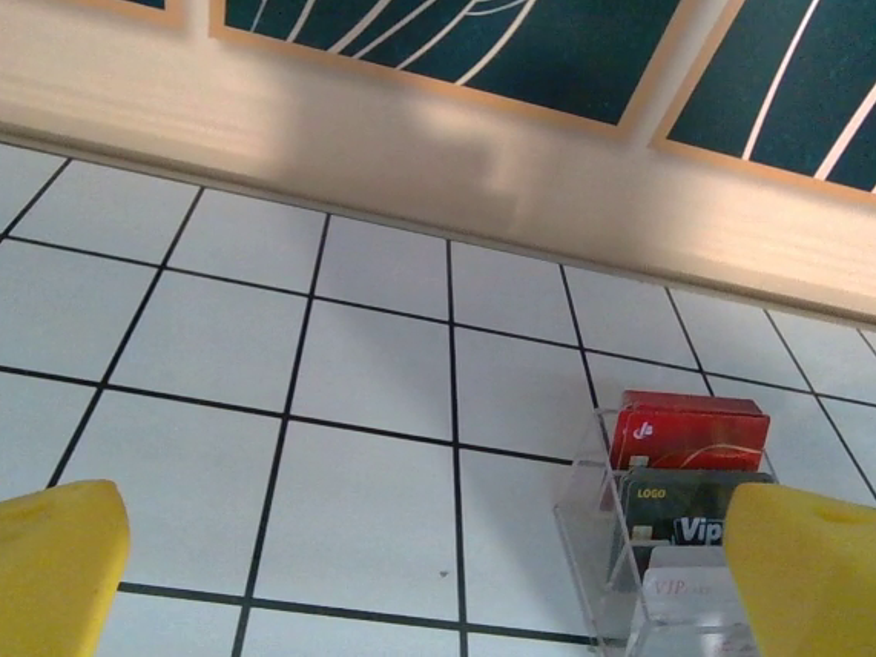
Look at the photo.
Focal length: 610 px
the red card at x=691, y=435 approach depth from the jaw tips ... 17.9 centimeters
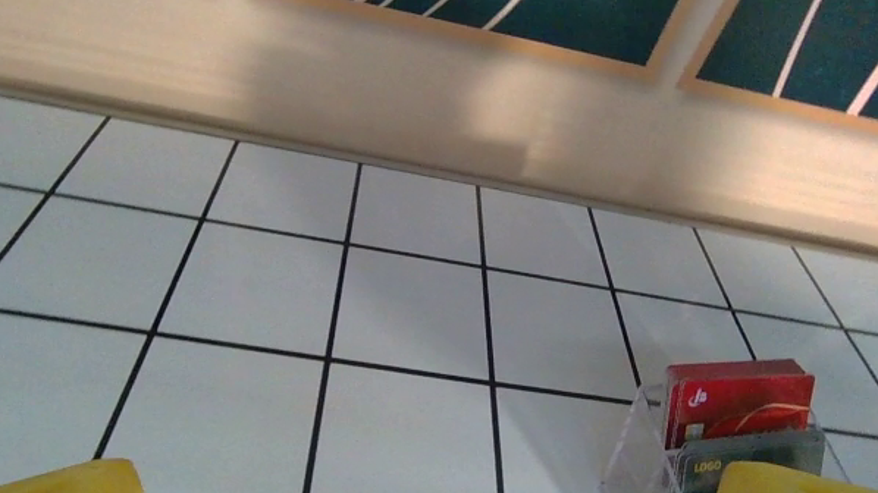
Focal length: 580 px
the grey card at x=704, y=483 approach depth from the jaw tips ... 13.3 centimeters
